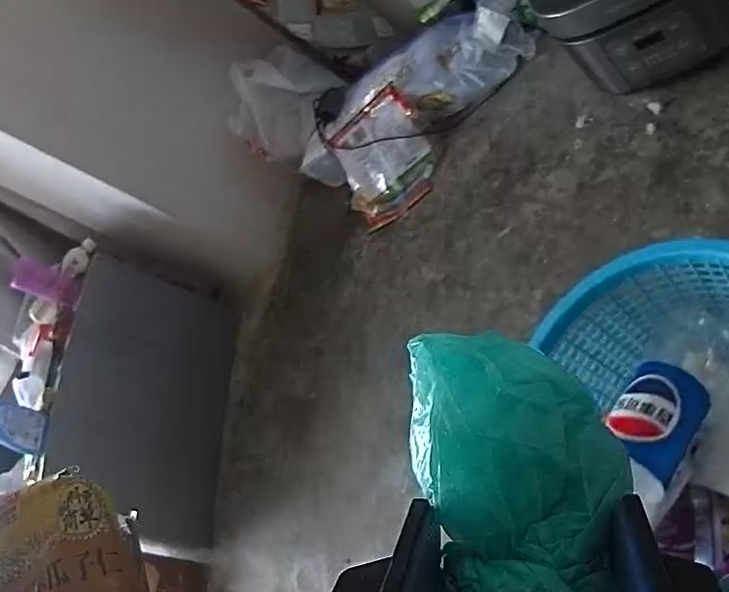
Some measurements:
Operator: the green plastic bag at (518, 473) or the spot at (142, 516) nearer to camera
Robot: Closer: the green plastic bag at (518, 473)
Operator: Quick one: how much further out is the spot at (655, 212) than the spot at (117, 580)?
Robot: The spot at (655, 212) is 18.7 in farther back.
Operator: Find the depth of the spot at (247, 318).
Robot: 54.8 in, roughly.
